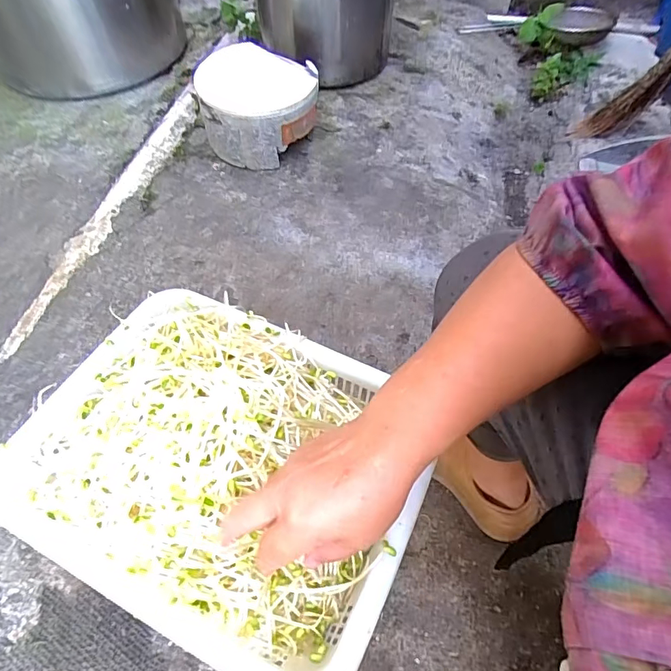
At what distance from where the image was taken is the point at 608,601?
19.7 cm

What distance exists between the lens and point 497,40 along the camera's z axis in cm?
180.0

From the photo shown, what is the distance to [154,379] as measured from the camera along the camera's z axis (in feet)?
1.320

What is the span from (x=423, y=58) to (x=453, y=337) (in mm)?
1669

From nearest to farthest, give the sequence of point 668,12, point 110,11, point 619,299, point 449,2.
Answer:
point 619,299 → point 110,11 → point 668,12 → point 449,2

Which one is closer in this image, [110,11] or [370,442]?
[370,442]

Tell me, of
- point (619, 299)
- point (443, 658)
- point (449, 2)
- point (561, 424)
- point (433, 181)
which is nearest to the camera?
point (619, 299)

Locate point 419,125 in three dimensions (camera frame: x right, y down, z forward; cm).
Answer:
(24.8, -62.1, 134.6)

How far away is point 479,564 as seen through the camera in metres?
0.663

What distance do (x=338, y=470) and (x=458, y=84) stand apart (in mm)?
1598

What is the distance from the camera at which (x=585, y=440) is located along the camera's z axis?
0.350m

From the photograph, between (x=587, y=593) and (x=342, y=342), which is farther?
(x=342, y=342)

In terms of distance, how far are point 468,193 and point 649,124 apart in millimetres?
638

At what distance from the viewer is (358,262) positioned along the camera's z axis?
100.9 centimetres

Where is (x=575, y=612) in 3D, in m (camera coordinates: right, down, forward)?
(0.110, 0.127, 0.209)

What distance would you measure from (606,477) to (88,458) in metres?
0.388

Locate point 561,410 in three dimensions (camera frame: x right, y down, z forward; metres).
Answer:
(0.178, 0.059, 0.358)

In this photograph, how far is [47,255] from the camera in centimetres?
100.1

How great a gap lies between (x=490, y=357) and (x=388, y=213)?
87.8 cm

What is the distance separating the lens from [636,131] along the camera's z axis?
4.331 ft

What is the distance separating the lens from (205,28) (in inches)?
67.41

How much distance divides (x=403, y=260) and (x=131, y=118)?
93.7cm

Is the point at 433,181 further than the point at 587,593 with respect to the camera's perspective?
Yes
